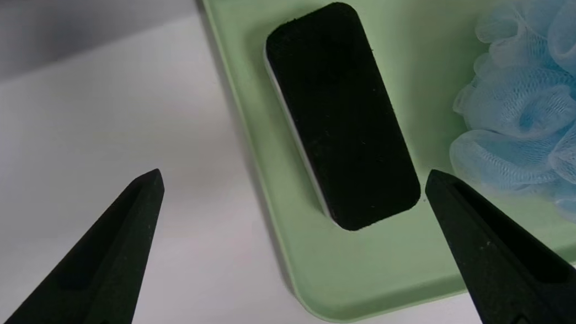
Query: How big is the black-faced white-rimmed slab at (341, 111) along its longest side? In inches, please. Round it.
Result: Best guess, 5 inches.
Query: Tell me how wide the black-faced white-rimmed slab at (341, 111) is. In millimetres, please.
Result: I'd estimate 56 millimetres.
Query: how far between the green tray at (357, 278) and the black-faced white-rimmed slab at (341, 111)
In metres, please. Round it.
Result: Roughly 0.12 metres in a straight line.
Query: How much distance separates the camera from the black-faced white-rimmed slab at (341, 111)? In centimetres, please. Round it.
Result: It's 20 centimetres away.
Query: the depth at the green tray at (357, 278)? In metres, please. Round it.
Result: The green tray at (357, 278) sits about 0.25 metres away.
